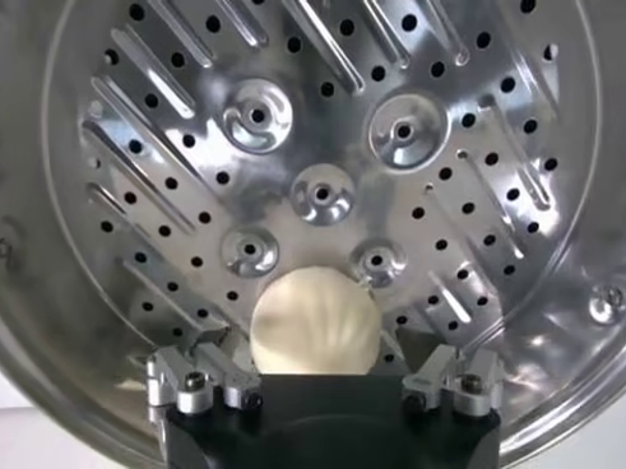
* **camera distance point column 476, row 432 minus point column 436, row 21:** -48 mm
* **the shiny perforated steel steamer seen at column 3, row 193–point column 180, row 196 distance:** 78 mm
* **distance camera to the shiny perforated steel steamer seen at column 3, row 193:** 178 mm
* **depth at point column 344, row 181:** 221 mm
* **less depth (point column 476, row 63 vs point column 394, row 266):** point column 476, row 63
